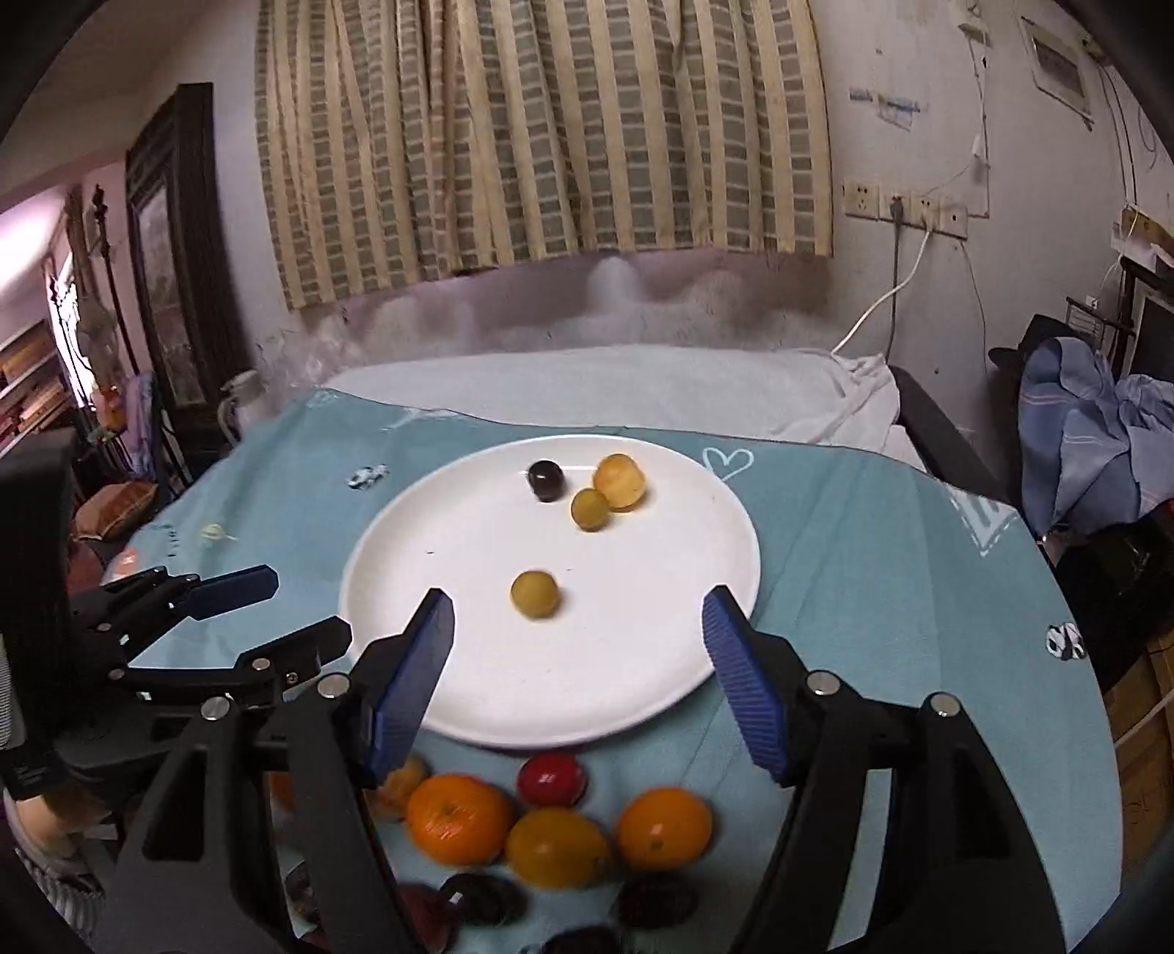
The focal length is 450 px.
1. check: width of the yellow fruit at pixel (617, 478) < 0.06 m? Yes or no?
yes
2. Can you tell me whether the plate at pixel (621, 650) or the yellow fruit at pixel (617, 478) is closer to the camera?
the plate
